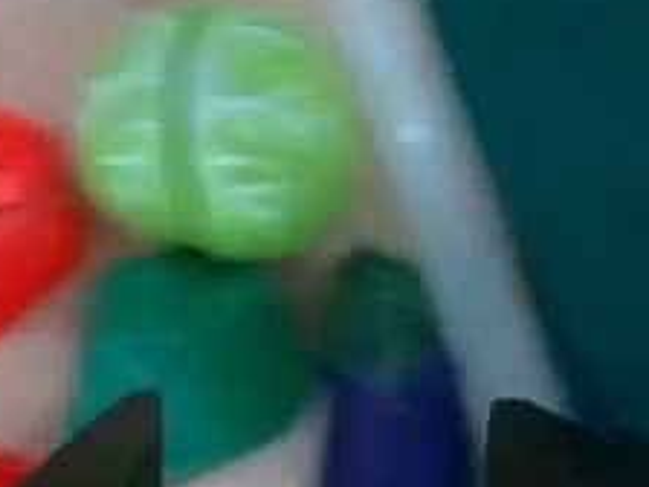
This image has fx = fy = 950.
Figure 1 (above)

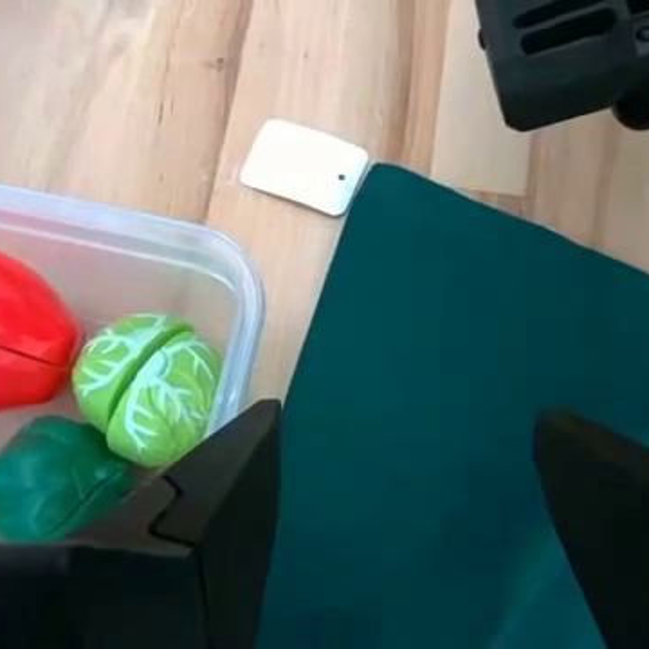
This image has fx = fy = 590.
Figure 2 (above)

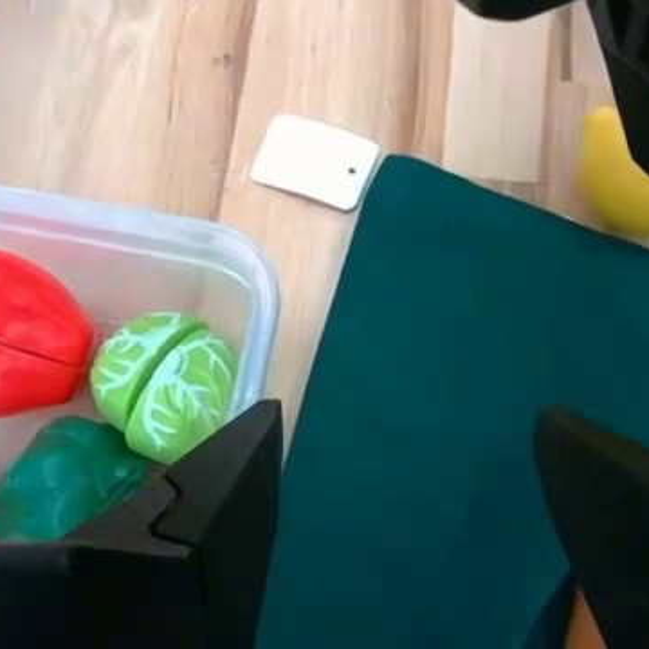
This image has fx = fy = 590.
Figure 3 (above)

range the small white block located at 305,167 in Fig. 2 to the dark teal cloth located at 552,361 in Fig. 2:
13.3 centimeters
